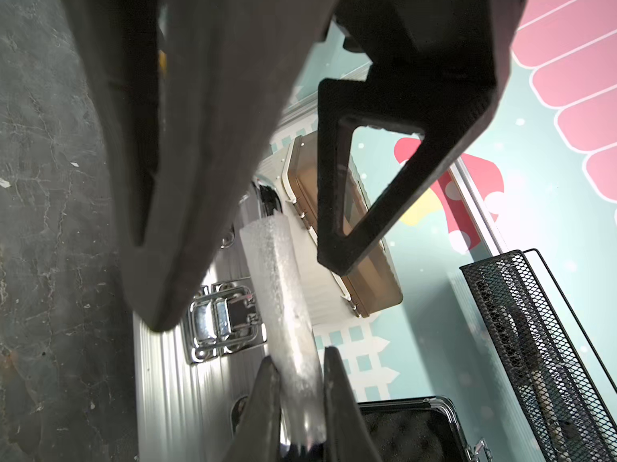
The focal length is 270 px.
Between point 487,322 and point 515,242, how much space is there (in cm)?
25.0

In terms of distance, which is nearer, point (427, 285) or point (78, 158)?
point (78, 158)

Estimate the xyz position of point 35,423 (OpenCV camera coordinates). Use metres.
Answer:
(-0.181, 0.119, 0.172)

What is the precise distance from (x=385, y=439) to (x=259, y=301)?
12.88 inches

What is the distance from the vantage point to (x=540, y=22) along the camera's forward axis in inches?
25.54

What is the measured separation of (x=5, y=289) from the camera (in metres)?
0.176

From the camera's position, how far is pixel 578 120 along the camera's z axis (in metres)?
0.587

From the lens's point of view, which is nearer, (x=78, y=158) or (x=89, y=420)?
(x=89, y=420)

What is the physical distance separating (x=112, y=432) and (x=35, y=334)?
93 mm

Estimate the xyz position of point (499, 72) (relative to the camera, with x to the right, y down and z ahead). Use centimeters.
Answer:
(5.7, -4.4, 8.2)

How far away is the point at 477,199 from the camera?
59.0 cm

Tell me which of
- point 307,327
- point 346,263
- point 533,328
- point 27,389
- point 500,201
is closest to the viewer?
point 307,327

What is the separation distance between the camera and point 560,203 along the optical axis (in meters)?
0.570

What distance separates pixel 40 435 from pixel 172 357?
160mm

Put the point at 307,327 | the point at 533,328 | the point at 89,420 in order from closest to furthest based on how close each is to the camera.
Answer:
the point at 307,327, the point at 89,420, the point at 533,328

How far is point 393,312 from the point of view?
0.638 m

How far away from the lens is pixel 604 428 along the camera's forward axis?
1.186 ft

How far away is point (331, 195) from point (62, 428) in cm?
24.2

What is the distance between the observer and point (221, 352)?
11.3cm

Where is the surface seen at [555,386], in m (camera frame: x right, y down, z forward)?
(0.333, 0.196, 0.388)

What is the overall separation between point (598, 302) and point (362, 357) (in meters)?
0.446

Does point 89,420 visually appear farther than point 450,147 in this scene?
Yes

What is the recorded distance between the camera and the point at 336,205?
0.382 ft
